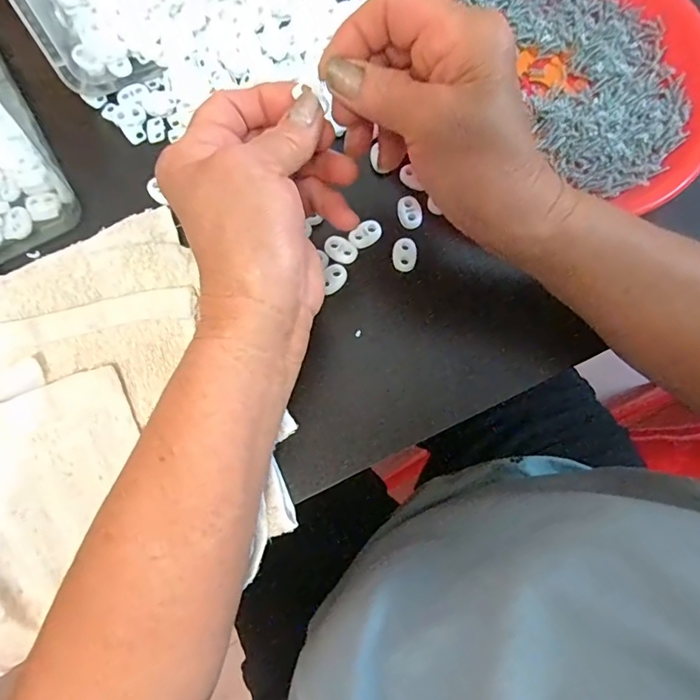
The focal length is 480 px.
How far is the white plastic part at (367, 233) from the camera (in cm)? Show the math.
Endpoints: (353, 245), (379, 223)
Actual size ≈ 2.2 cm
Size in pixels = √((379 - 353)² + (245 - 223)²) = 34 px
Depth = focal length · actual size / size in pixels = 480 · 2.2 / 34 = 31.1 cm
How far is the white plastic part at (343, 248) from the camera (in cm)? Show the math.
Endpoints: (325, 240), (355, 260)
Actual size ≈ 2.3 cm
Size in pixels = √((355 - 325)² + (260 - 240)²) = 36 px
Depth = focal length · actual size / size in pixels = 480 · 2.3 / 36 = 30.7 cm
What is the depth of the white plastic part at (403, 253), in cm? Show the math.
Endpoints: (404, 237), (404, 272)
Actual size ≈ 2.3 cm
Size in pixels = 272 - 237 = 35 px
Depth = focal length · actual size / size in pixels = 480 · 2.3 / 35 = 31.5 cm
